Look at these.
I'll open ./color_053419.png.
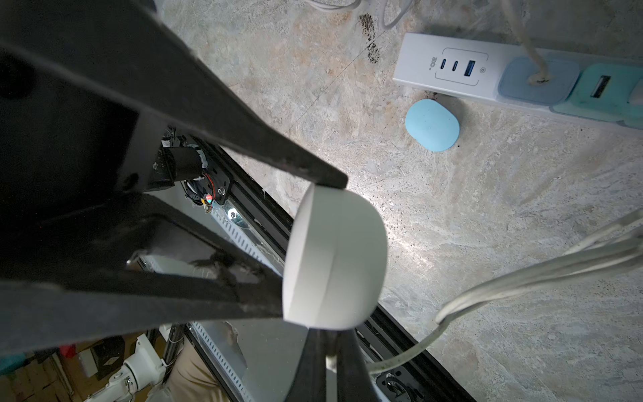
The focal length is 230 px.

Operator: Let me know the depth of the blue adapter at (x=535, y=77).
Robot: Approx. 15.1 cm
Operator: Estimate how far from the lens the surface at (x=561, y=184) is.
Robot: Approx. 22.0 cm
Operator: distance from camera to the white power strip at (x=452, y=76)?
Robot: Approx. 22.0 cm
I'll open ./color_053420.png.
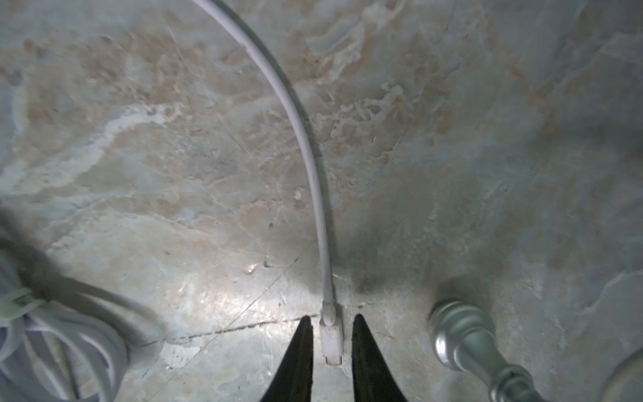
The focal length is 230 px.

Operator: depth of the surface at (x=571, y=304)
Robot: Approx. 10.9 cm
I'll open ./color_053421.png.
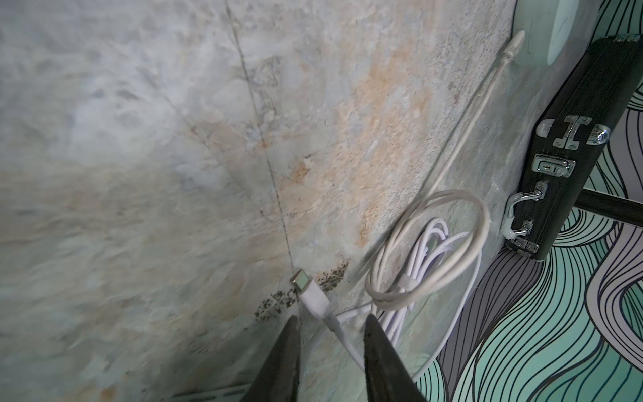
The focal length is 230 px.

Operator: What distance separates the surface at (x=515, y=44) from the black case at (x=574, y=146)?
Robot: Approx. 20.5 cm
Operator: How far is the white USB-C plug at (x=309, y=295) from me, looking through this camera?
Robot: Approx. 11.6 cm
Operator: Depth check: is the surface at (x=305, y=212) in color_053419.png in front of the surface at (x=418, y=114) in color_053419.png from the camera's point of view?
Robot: Yes
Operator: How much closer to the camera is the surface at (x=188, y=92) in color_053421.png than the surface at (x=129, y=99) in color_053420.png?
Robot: 3.0 cm
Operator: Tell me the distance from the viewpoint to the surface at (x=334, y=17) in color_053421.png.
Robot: Approx. 7.9 cm
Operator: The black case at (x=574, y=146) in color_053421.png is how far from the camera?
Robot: Approx. 27.1 cm
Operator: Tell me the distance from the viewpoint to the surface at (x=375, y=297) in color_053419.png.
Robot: Approx. 6.9 cm
